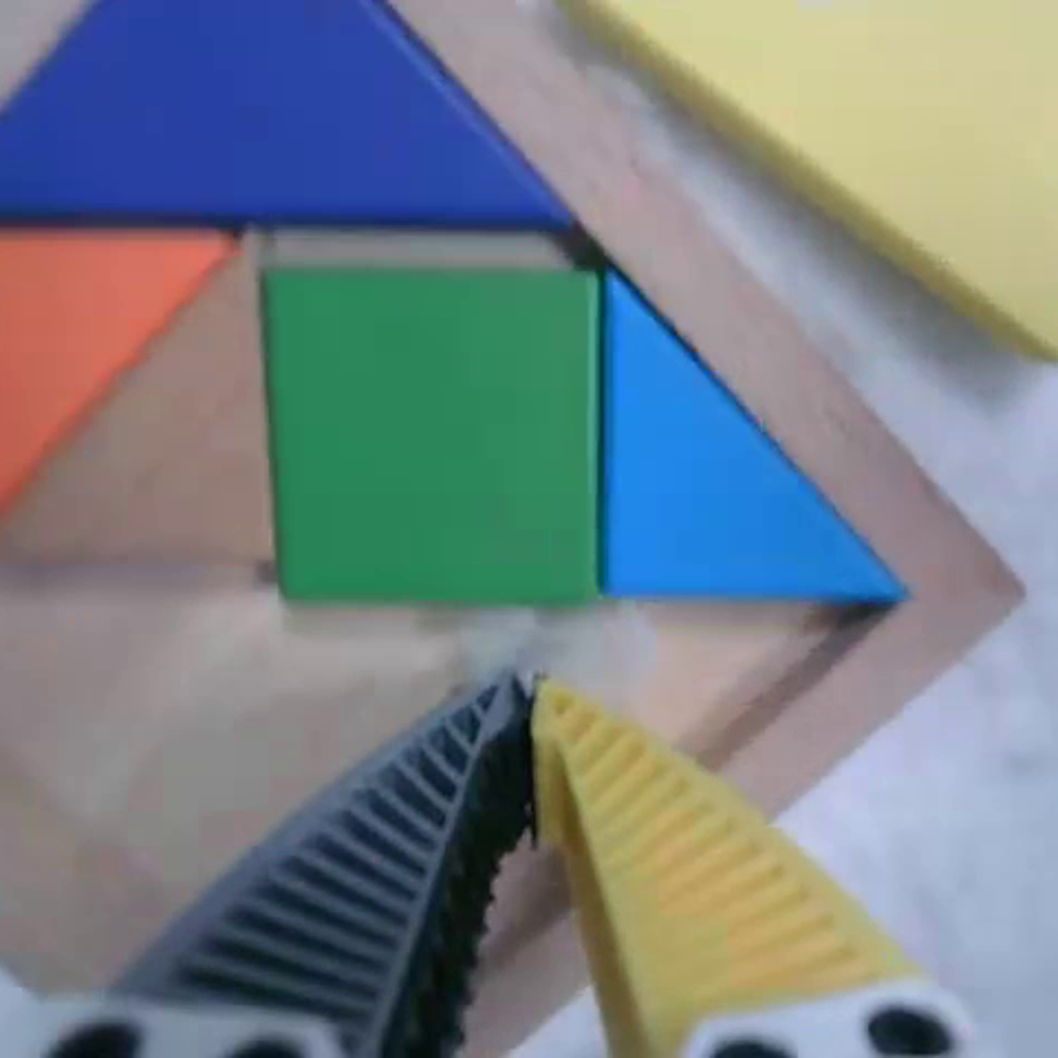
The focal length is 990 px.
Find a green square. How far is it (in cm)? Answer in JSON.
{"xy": [433, 395], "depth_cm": 10.5}
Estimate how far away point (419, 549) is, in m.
0.109
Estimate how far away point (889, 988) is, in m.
0.078
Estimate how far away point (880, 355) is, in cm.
11.5
